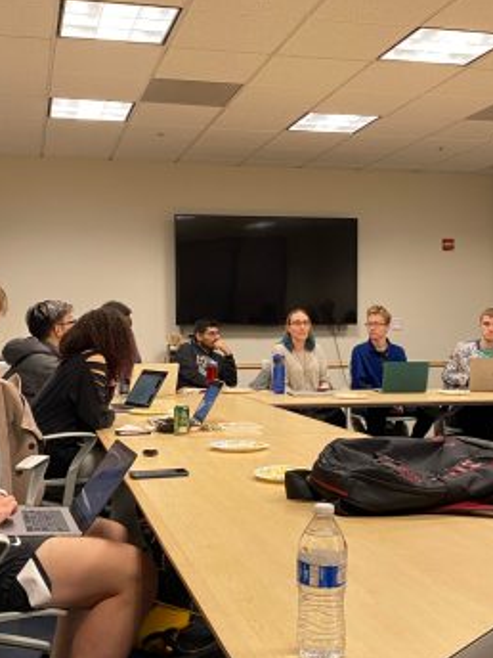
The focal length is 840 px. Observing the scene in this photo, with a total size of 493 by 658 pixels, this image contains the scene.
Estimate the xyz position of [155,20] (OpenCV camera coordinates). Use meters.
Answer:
(-0.47, -1.61, 4.40)

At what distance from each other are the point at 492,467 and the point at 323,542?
69 cm

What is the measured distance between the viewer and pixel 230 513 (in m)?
1.99

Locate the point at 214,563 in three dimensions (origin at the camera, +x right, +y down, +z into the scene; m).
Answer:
(-0.06, 0.44, 1.57)

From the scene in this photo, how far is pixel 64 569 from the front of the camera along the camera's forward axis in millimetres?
1864

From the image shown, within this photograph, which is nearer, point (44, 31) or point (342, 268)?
point (44, 31)

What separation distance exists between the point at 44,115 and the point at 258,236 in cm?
259

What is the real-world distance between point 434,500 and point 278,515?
36 cm

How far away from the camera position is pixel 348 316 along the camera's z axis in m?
8.34

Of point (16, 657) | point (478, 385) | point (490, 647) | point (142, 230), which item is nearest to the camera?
point (490, 647)

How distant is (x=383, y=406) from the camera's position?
5506 mm

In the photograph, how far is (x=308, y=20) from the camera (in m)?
4.33

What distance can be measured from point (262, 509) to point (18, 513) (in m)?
0.65

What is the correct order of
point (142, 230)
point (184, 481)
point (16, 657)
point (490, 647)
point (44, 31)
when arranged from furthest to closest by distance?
point (142, 230)
point (44, 31)
point (16, 657)
point (184, 481)
point (490, 647)

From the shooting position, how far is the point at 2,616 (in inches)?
73.6

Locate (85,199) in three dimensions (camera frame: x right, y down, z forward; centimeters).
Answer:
(-149, -119, 772)

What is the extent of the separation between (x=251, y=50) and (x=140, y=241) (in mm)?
3353

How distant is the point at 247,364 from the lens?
26.5 feet

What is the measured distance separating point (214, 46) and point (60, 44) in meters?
0.85

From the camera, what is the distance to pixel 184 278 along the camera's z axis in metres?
7.89

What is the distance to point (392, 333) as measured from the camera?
844cm

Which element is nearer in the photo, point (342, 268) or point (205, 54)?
point (205, 54)

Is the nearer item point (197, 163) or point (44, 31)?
point (44, 31)
